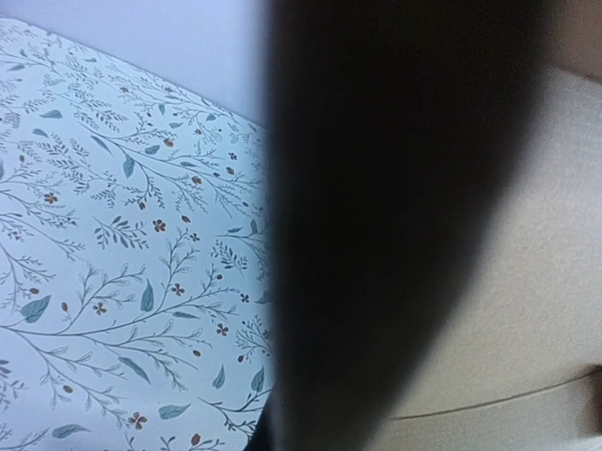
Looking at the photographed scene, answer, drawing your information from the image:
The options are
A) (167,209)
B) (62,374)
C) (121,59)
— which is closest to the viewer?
(62,374)

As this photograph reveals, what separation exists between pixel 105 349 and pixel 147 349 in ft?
0.128

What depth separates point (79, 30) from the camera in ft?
1.297

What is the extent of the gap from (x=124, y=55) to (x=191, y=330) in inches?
18.87

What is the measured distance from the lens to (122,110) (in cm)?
40.1

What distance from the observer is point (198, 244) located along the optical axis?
0.365 metres

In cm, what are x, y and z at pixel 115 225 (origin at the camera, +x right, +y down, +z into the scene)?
(-19.3, 0.4, 30.1)

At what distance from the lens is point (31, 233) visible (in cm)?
22.9

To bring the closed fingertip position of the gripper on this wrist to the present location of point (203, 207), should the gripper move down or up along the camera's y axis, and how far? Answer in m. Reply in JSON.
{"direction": "up", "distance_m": 0.071}

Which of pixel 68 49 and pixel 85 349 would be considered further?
pixel 68 49

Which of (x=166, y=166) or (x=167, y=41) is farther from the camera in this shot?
(x=167, y=41)

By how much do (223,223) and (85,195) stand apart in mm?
181

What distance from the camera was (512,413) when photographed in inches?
3.91

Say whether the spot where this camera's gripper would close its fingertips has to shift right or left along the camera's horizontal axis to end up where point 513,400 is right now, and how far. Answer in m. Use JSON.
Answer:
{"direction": "right", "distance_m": 0.092}

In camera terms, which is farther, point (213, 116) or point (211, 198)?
point (213, 116)

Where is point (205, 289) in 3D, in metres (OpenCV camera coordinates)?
(-0.101, 0.075, 0.335)

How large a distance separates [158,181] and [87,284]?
170 millimetres

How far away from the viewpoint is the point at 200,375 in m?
0.271

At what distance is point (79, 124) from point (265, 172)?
1.035 ft

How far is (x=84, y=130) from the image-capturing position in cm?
33.5

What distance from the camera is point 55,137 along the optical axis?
298mm

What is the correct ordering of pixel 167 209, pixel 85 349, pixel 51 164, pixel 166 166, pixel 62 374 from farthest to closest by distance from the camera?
pixel 166 166 → pixel 167 209 → pixel 51 164 → pixel 85 349 → pixel 62 374

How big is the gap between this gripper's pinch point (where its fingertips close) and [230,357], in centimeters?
23.9

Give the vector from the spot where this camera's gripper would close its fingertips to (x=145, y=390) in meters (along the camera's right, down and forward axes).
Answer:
(-0.131, 0.092, 0.135)

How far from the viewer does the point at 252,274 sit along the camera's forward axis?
0.394 metres

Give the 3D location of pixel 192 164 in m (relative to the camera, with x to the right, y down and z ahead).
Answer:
(-0.151, -0.080, 0.438)

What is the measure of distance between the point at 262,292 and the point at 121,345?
187 mm
